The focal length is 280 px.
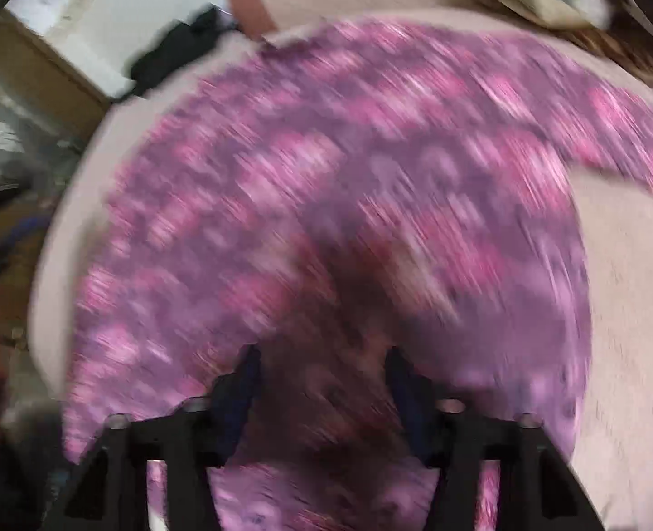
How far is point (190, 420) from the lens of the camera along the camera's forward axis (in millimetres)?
68

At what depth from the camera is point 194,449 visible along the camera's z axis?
5.8 cm

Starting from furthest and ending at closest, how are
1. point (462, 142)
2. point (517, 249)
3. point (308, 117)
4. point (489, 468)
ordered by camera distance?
1. point (308, 117)
2. point (462, 142)
3. point (517, 249)
4. point (489, 468)

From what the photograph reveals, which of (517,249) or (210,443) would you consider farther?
(517,249)

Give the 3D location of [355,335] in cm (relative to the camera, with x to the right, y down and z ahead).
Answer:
(1.4, 3.5, 13.5)

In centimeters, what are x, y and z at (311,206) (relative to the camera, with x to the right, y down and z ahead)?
(-0.9, -3.6, 16.9)

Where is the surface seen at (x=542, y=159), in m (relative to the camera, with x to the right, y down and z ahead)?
(0.139, -0.070, 0.130)

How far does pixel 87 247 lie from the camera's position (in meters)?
0.306

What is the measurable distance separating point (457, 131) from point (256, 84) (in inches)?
8.98

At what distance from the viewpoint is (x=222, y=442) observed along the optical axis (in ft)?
0.221

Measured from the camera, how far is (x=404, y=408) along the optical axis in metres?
0.084

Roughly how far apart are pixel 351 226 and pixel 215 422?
0.120 m

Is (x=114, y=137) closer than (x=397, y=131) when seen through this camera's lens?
No

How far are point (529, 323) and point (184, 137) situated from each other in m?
0.341

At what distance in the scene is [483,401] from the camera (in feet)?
0.346

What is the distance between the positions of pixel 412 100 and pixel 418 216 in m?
0.105

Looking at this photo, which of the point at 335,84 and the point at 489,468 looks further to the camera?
the point at 335,84

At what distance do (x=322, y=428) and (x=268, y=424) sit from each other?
0.032 metres

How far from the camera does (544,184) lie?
0.126 meters

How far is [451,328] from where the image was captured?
0.122m

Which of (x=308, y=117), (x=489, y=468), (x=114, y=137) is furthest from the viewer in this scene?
(x=114, y=137)

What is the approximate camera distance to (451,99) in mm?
168

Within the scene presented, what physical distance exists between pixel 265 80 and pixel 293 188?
0.598 ft
